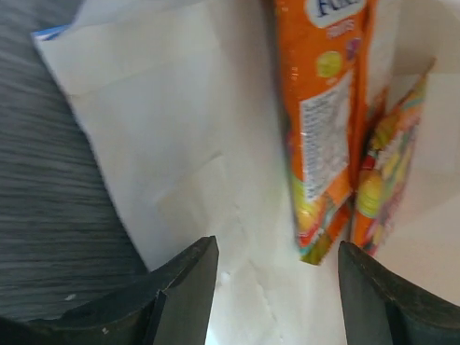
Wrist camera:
**Please say if the orange-yellow packet at 319,22 is on the left or right of the tool. Tell me briefly.**
Right, I think.

**Report the distance the orange-yellow packet at 319,22 lies ahead of the fingertips along the gripper's heading. Tell me briefly.**
It's 3.3 inches.

